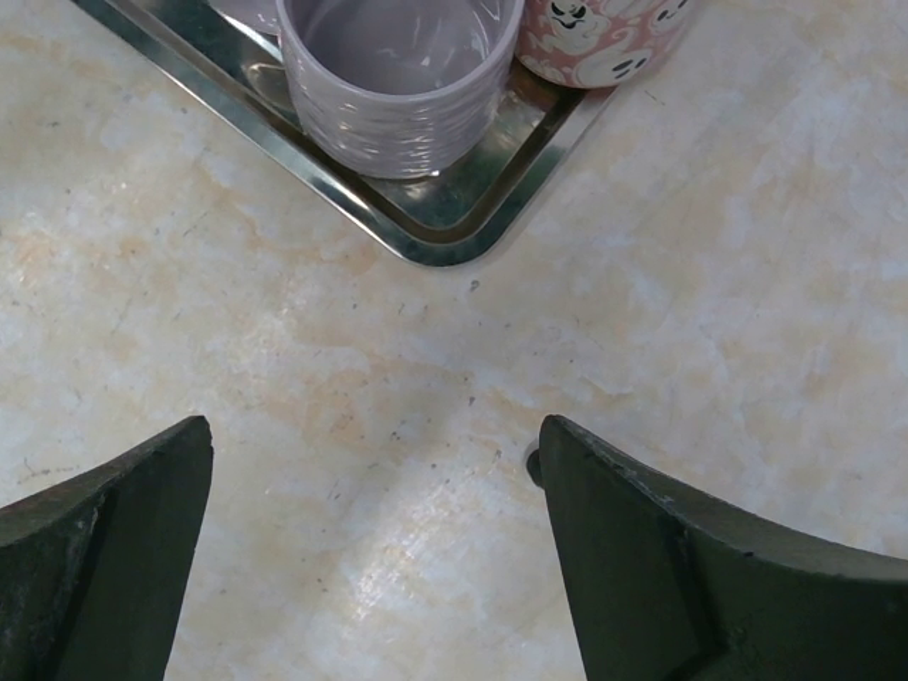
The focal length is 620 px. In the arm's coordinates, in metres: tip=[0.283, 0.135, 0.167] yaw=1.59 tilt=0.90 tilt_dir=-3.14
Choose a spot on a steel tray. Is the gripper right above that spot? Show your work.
Steel tray: at (439, 219)
Going straight down, the gripper lands at: (375, 395)
Gap right in the image ≈ 0.031 m
Gap up in the image ≈ 0.086 m
Image right, in the arm's axes = (cos(yaw), sin(yaw)) = (cos(1.59), sin(1.59)) = (-0.019, 1.000)
Image up, in the arm's axes = (-sin(yaw), cos(yaw)) = (-1.000, -0.019)
Move = gap right · image right + gap up · image up = 0.031 · (-0.019, 1.000) + 0.086 · (-1.000, -0.019) = (-0.087, 0.029) m
Goal = tip + move = (0.283, 0.135) + (-0.087, 0.029) = (0.196, 0.164) m
Distance to move = √((-0.087)² + 0.029²) = 0.092 m
Lined up (within 0.02 m)? 0.092 ≥ 0.02, so no
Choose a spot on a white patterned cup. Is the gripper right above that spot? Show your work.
White patterned cup: at (397, 63)
Going straight down, the gripper lands at: (375, 395)
Gap right in the image ≈ 0.010 m
Gap up in the image ≈ 0.163 m
Image right, in the arm's axes = (cos(yaw), sin(yaw)) = (cos(1.59), sin(1.59)) = (-0.019, 1.000)
Image up, in the arm's axes = (-sin(yaw), cos(yaw)) = (-1.000, -0.019)
Move = gap right · image right + gap up · image up = 0.010 · (-0.019, 1.000) + 0.163 · (-1.000, -0.019) = (-0.163, 0.007) m
Goal = tip + move = (0.283, 0.135) + (-0.163, 0.007) = (0.120, 0.142) m
Distance to move = √((-0.163)² + 0.007²) = 0.163 m
Lined up (within 0.02 m)? 0.163 ≥ 0.02, so no
